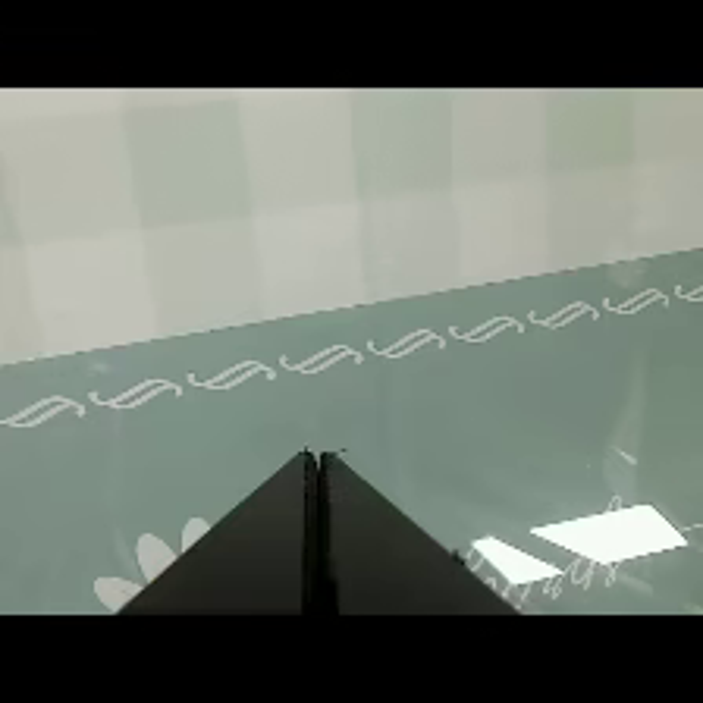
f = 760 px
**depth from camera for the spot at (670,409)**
The range from the camera to the spot at (670,409) is 33.6 cm.

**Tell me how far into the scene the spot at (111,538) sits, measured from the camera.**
The distance between the camera and the spot at (111,538) comes out to 28.3 cm.

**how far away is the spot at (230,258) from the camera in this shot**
The distance between the lens and the spot at (230,258) is 27.0 cm.

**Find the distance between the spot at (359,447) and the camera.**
The photo places the spot at (359,447) at a depth of 30.1 cm.

